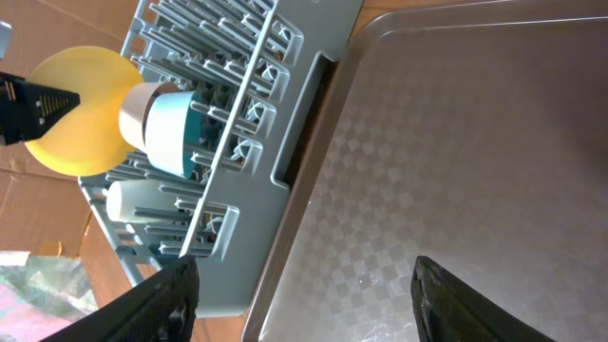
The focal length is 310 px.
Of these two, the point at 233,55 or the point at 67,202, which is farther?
the point at 67,202

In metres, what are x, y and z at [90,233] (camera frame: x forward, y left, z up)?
(0.809, 0.557, -0.169)

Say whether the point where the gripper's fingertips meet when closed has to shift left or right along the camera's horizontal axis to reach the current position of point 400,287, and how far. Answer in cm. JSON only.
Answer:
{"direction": "right", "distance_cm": 8.0}

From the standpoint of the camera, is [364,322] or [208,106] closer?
[364,322]

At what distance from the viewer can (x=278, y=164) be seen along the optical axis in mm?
334

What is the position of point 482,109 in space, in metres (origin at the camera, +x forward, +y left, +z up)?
(0.236, -0.139, 0.046)

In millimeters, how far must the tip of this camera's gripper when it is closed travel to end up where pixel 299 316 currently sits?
237

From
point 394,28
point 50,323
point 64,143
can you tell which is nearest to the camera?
point 394,28

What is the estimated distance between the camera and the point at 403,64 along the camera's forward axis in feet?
0.956

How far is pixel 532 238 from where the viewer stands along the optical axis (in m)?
0.198

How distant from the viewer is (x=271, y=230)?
35.0 cm

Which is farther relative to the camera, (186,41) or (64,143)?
(186,41)

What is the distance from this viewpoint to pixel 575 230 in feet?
0.608

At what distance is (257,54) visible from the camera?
0.288m

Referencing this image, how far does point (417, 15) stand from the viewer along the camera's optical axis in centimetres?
29.0

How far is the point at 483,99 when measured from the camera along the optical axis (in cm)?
23.7

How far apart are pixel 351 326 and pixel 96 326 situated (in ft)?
0.820

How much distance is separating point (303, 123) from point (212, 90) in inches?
8.65

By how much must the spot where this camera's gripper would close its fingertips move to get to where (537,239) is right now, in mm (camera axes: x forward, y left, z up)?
(101, -152, -10)

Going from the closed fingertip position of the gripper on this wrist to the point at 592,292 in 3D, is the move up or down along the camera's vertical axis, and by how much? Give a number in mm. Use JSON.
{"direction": "down", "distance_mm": 35}

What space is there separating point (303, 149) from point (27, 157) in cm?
73.7

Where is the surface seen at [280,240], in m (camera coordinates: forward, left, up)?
(0.340, 0.023, -0.079)

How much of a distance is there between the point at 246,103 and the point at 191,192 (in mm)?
149

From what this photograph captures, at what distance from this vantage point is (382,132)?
0.290 m

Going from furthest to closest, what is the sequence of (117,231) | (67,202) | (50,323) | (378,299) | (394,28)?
(50,323)
(67,202)
(117,231)
(394,28)
(378,299)

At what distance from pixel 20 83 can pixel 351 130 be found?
35.9cm

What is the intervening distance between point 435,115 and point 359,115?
0.249 ft
